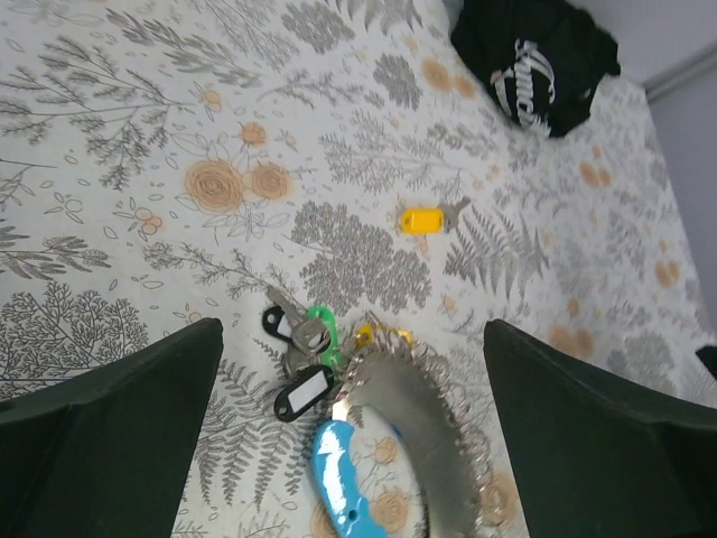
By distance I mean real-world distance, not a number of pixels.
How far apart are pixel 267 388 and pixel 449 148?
0.970 ft

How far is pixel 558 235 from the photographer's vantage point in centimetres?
49.4

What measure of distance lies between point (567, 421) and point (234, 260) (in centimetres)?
23.8

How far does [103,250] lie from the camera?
249mm

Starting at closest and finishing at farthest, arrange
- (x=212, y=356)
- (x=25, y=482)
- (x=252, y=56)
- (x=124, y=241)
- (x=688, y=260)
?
1. (x=25, y=482)
2. (x=212, y=356)
3. (x=124, y=241)
4. (x=252, y=56)
5. (x=688, y=260)

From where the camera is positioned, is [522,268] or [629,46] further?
[629,46]

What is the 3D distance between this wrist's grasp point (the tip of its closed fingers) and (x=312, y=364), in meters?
0.148

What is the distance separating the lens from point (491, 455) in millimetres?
355

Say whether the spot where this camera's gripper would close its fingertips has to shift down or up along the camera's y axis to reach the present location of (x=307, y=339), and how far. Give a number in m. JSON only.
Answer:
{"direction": "down", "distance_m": 0.024}

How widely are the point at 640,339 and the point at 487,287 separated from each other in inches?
10.14

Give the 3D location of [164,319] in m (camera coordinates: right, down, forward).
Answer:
(-0.116, 0.027, 0.256)

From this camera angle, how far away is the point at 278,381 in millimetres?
281

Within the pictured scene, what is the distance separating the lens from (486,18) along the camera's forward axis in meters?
0.472

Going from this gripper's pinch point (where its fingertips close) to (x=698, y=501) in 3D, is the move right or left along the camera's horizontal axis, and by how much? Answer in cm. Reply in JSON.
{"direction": "right", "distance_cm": 5.0}

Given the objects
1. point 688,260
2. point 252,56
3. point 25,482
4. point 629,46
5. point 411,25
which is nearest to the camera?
point 25,482

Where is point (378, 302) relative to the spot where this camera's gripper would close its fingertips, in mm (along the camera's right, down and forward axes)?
(17, 3, 190)

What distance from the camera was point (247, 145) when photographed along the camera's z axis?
0.318m

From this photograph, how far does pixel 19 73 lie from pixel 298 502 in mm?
304

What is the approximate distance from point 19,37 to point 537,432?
341 millimetres

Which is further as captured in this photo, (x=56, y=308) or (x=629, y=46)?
(x=629, y=46)

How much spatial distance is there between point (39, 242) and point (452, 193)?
32.7 centimetres

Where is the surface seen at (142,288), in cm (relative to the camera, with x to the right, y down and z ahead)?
(-12.8, 0.8, 25.5)

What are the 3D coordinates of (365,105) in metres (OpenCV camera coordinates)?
(0.004, -0.152, 0.392)

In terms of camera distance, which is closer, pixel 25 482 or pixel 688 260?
pixel 25 482

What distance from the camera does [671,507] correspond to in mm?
64

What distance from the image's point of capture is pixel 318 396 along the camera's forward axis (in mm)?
284

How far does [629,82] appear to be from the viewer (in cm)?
73.8
